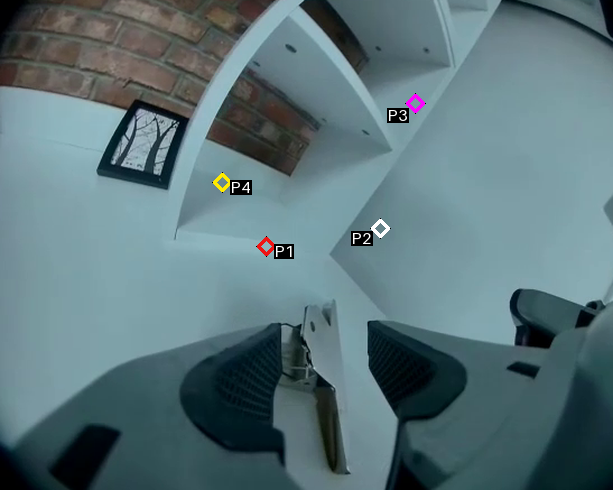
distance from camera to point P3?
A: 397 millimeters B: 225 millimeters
B
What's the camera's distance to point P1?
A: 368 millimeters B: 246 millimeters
B
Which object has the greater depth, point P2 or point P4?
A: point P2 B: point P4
A
